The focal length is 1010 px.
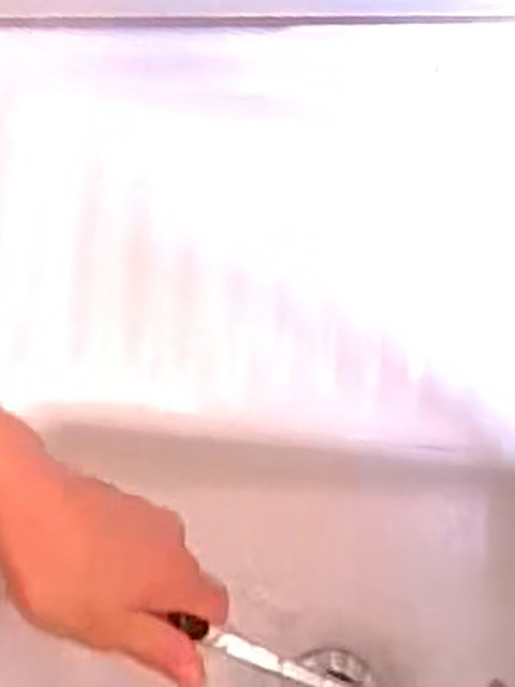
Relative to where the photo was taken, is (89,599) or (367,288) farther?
(367,288)

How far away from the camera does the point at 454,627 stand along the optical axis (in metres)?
0.63

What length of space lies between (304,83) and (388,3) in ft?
0.21

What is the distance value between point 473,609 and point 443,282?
199 mm

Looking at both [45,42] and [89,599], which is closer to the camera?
[89,599]

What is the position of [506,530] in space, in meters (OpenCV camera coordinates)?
(0.147, 0.107, 0.623)

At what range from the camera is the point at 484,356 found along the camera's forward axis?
570 millimetres

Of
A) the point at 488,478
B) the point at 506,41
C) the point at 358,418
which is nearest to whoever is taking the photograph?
the point at 506,41

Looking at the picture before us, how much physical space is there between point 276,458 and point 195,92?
235mm

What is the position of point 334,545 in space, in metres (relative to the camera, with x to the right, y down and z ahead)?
(0.046, 0.119, 0.640)

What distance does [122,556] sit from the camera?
0.45 m

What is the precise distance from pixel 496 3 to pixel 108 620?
0.34m

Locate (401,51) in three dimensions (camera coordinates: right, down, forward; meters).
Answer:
(0.076, -0.152, 0.511)

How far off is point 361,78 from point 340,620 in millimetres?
325

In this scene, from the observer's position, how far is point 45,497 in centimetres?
43.1

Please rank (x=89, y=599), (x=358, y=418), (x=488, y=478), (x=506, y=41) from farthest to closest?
(x=488, y=478) → (x=358, y=418) → (x=506, y=41) → (x=89, y=599)

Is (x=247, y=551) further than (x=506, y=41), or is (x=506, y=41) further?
(x=247, y=551)

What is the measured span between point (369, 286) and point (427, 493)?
0.493ft

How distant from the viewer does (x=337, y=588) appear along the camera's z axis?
640 mm

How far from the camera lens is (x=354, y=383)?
0.56 m

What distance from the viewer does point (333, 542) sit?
640 millimetres

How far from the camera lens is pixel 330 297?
550 millimetres

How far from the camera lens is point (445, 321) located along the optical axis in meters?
0.56
